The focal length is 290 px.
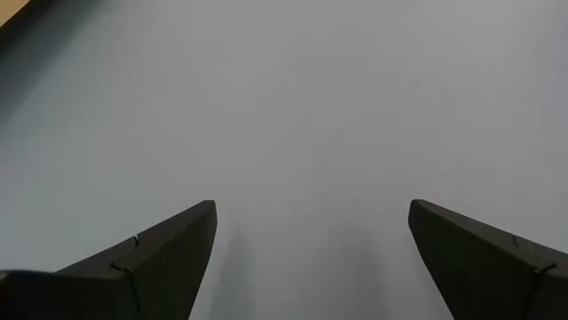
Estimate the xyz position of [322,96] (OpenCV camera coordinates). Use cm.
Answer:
(2.3, -4.2, 18.3)

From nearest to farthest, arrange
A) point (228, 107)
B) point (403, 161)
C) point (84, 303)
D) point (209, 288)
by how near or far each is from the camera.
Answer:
1. point (84, 303)
2. point (209, 288)
3. point (403, 161)
4. point (228, 107)

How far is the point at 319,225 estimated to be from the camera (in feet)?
0.430

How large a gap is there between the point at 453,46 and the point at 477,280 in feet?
0.618

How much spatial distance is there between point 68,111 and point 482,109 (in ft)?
0.860

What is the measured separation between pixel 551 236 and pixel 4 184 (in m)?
0.270

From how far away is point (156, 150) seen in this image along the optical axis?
16.4cm

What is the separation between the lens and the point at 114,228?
5.35 inches

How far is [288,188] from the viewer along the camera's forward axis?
5.66 inches

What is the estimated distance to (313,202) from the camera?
0.139 m

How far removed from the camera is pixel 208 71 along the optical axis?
20.5cm

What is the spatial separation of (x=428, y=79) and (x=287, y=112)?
95 millimetres

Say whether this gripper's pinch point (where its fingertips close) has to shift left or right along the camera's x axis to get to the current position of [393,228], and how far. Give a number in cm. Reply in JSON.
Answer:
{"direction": "right", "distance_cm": 3.8}

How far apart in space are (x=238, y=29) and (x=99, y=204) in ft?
0.551

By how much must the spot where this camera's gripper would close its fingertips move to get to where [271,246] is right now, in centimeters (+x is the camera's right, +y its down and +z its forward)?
(-1.7, 1.8, 1.7)

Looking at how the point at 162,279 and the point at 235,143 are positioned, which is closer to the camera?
the point at 162,279

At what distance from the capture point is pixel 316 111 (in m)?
0.176

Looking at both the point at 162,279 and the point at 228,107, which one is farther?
the point at 228,107

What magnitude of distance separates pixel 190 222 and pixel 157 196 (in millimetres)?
72

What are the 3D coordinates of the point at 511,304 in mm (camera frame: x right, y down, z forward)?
(51, 32, 64)

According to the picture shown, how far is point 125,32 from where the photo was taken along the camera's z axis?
245 millimetres

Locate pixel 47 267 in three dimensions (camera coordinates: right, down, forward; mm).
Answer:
(-106, 46, 126)

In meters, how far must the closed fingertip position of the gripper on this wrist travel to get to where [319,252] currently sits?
0.024

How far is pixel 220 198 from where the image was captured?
14.3cm

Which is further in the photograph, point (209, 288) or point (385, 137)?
point (385, 137)

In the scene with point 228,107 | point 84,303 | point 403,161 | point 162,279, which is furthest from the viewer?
point 228,107

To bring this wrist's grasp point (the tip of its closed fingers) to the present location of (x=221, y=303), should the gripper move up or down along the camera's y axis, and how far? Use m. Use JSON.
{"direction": "down", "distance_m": 0.037}
